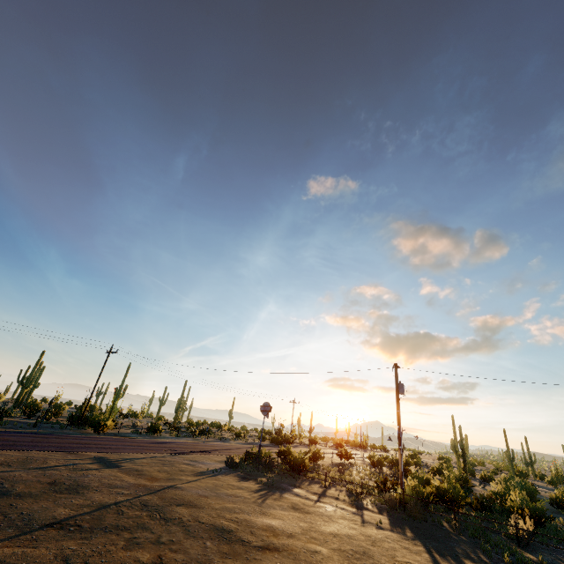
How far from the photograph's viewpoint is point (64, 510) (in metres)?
8.70

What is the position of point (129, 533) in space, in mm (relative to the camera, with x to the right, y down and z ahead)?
(-4329, 7124, 7984)

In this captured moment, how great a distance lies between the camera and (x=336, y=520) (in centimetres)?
1217

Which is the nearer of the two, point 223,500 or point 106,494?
point 106,494

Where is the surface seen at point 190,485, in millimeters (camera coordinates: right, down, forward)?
(-4339, 9662, 13414)

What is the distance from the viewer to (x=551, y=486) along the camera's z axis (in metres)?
54.3

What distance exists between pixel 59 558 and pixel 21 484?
232 inches

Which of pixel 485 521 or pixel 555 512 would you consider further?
pixel 555 512

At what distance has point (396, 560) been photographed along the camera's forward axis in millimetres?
8984

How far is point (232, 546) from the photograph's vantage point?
8.12 metres

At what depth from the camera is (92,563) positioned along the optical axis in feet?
20.6

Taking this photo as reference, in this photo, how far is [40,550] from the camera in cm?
648

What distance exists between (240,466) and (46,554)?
15.7 m

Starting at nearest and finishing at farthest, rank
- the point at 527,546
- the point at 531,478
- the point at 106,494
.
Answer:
the point at 106,494
the point at 527,546
the point at 531,478

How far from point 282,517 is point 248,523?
1.97 meters

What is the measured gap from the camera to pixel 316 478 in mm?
20688

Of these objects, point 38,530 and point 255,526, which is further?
point 255,526

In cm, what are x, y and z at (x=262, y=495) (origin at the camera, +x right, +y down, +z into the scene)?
(-97, 1050, 1386)

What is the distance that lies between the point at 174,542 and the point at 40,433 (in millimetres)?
21968

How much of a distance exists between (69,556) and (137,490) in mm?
5865

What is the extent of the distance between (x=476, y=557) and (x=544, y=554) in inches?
181

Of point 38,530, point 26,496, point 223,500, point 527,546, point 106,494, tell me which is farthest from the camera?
point 527,546

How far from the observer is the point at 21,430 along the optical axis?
72.4 feet
